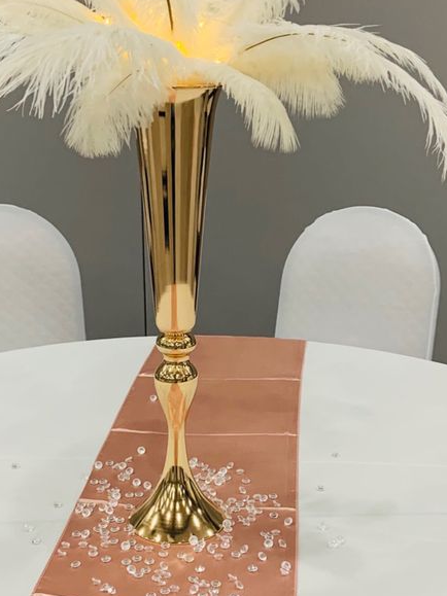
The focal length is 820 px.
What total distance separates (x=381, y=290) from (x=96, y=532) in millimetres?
1005

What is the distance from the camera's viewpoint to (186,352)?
3.41ft

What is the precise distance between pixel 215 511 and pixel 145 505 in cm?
9

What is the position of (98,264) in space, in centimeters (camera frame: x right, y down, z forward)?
(-45, -12, 291)

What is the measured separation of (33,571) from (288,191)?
6.54 feet

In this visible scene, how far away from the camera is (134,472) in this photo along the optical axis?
123 centimetres

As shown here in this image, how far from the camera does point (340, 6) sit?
2646 millimetres

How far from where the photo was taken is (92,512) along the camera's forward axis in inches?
44.7

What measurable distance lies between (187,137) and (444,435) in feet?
2.29

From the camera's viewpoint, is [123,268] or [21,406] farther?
[123,268]

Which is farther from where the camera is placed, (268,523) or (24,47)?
(268,523)

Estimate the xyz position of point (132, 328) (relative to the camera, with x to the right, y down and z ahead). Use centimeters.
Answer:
(-33, 11, 300)

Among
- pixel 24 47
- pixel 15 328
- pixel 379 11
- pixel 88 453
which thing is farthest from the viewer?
pixel 379 11

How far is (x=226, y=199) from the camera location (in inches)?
112

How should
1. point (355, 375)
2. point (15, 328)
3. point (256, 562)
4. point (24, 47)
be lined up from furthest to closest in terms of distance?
point (15, 328) → point (355, 375) → point (256, 562) → point (24, 47)

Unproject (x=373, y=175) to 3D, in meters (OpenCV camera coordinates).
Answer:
(0.51, -0.42, 2.81)

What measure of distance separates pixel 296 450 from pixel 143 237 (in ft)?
5.60

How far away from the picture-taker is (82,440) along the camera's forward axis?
4.35 ft

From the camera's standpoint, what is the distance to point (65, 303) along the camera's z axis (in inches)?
77.0

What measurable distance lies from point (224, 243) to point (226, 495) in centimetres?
177

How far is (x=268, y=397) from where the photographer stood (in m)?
1.46

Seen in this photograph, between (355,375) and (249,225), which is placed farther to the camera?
(249,225)

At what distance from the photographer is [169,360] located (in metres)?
1.04
